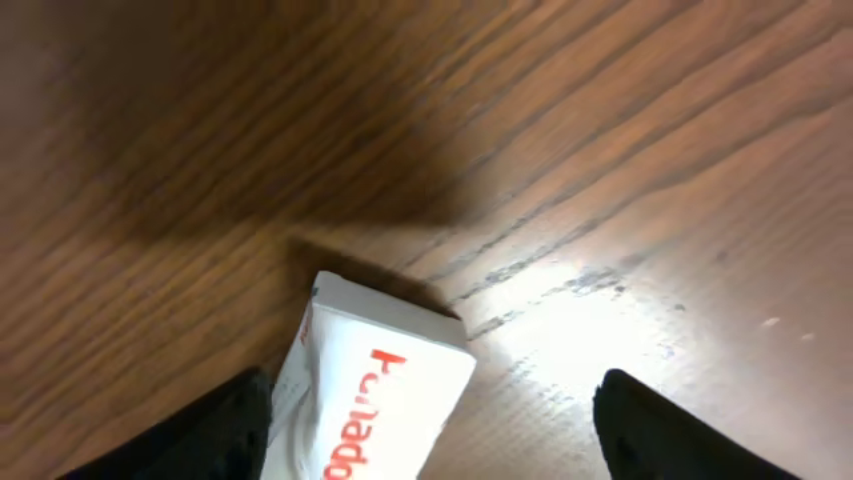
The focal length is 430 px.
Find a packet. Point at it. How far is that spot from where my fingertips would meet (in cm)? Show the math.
Where the fingertips would meet: pixel (426, 393), depth ≈ 9.5 cm
Packet: pixel (377, 368), depth ≈ 12.8 cm
Ahead = object depth - fingertip depth = 12.8 - 9.5 = 3.3 cm
Right of the fingertips ≈ -1.5 cm
Down from the fingertips ≈ 0.4 cm
Distance = √(ahead² + right² + down²) = √(3.3² + (-1.5)² + 0.4²) = 3.6 cm
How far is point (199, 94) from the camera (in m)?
0.125
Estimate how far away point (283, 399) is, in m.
0.134
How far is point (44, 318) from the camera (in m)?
0.141
